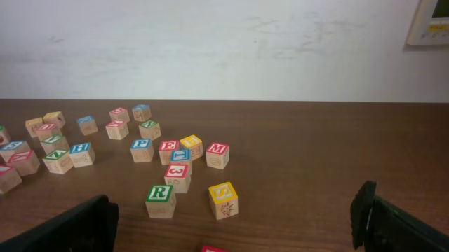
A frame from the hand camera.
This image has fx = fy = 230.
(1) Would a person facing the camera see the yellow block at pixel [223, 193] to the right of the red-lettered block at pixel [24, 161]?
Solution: No.
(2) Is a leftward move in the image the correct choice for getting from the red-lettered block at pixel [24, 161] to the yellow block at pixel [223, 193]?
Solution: No.
